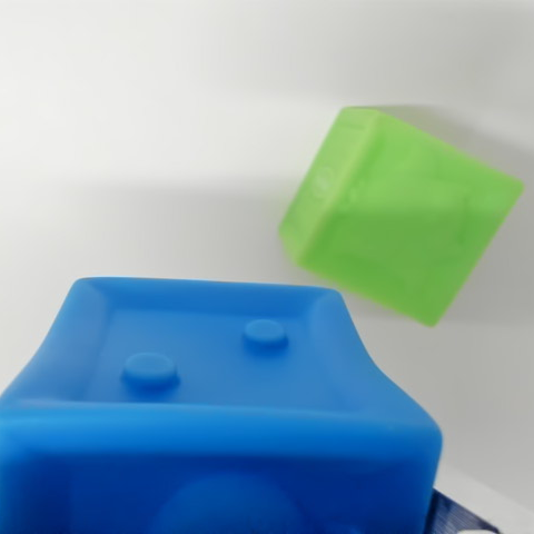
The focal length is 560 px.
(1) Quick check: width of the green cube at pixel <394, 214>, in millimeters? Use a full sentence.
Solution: The green cube at pixel <394, 214> is approximately 69mm in width.
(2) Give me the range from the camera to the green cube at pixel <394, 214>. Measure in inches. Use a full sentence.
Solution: The green cube at pixel <394, 214> appears at a camera distance of 7.1in.
